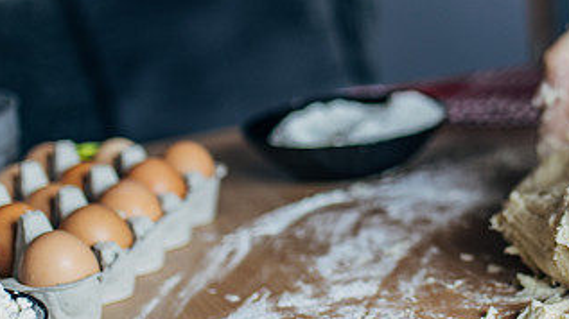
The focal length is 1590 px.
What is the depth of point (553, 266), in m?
1.01
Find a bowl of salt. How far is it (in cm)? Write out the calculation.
Pixel: (345, 133)
Edges: (250, 144), (446, 120)
Apparent size = √((446 − 250)² + (144 − 120)²) = 197 px
Real size ≈ 16.0 cm
Distance = focal length × real size / apparent size = 1590 × 16.0 / 197 = 129.1 cm
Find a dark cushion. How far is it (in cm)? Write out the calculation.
Pixel: (214, 25)
Edges: (81, 36), (365, 11)
Apparent size = √((365 − 81)² + (36 − 11)²) = 285 px
Real size ≈ 38.5 cm
Distance = focal length × real size / apparent size = 1590 × 38.5 / 285 = 214.8 cm
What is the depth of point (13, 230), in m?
1.04
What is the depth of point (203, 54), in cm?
213.8
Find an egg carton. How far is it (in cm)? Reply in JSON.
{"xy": [69, 199], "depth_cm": 108.7}
